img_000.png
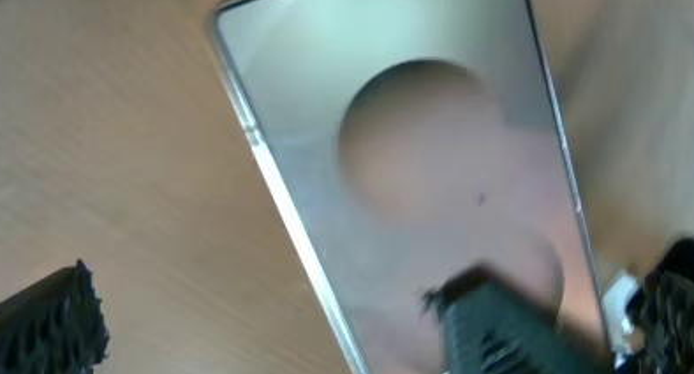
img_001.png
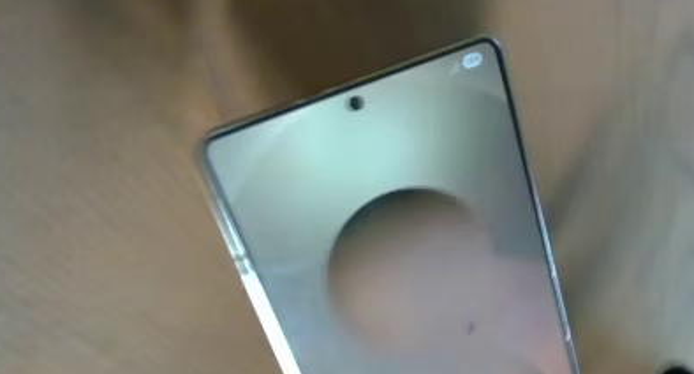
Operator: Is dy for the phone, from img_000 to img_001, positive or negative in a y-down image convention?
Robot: Positive
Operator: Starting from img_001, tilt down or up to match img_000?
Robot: Down
